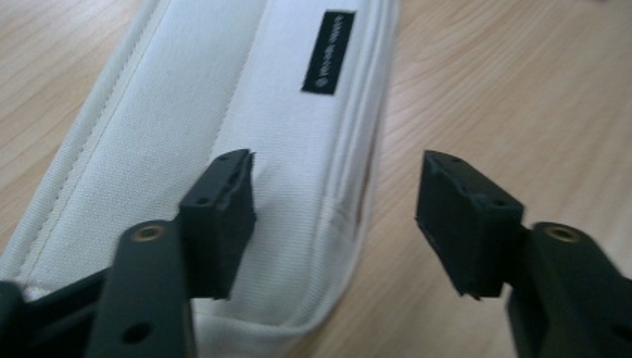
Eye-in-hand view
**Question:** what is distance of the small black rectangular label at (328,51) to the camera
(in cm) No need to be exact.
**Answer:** 18cm

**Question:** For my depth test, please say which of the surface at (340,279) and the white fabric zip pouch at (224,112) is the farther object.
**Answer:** the white fabric zip pouch at (224,112)

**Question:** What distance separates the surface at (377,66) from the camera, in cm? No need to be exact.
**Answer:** 18cm

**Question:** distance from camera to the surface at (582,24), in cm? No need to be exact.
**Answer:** 19cm

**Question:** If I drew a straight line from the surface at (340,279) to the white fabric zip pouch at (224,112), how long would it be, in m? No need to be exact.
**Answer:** 0.10m

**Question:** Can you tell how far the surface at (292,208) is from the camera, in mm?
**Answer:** 147mm

